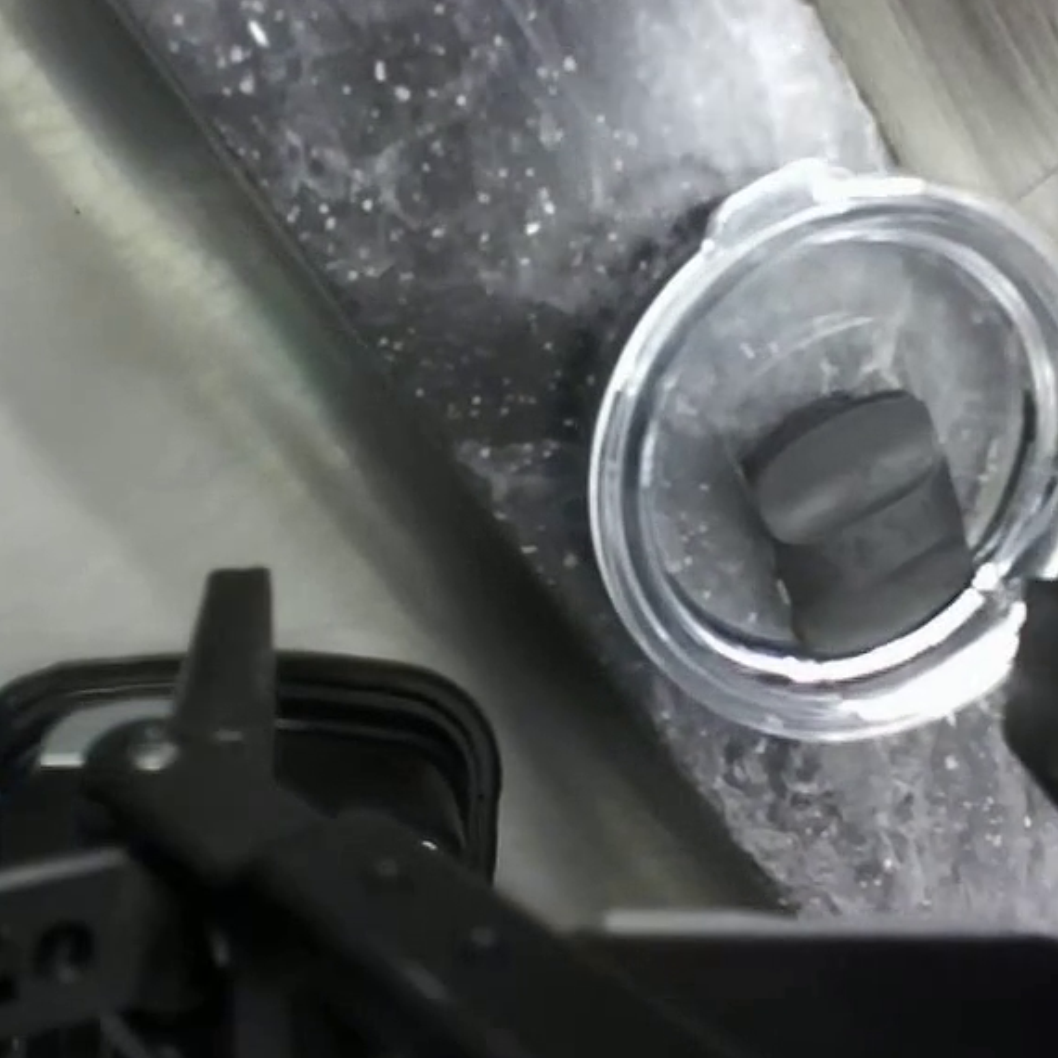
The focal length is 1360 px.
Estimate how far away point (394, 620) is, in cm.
37.0
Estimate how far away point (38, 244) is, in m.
0.326
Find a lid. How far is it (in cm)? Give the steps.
Location: (864, 424)
Edges: (691, 692), (1020, 220)
Size in the image = sqrt((1020 - 691)^2 + (692 - 220)^2) = 575 px
Real size: about 8.6 cm
Distance = focal length * real size / size in the image = 1360 * 8.6 / 575 = 20.3 cm
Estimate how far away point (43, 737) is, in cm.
33.7
